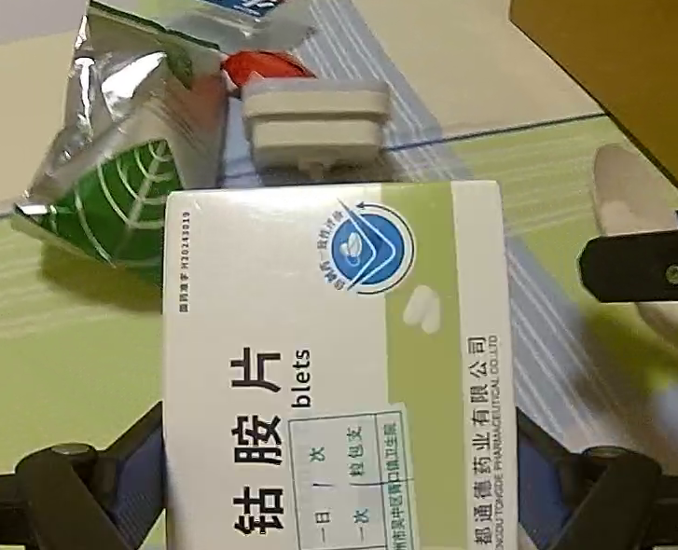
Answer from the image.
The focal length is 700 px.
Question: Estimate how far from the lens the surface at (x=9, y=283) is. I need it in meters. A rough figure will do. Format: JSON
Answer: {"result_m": 0.26}

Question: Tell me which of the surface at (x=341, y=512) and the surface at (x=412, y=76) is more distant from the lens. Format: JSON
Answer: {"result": "surface at (x=412, y=76)"}

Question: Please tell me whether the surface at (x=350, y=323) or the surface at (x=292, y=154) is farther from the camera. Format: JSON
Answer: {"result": "surface at (x=292, y=154)"}

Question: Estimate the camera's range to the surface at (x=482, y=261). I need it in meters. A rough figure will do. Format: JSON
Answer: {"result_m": 0.13}

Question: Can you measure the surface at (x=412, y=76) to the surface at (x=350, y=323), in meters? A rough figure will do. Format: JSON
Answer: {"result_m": 0.29}

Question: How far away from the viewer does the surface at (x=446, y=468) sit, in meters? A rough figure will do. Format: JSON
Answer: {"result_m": 0.12}

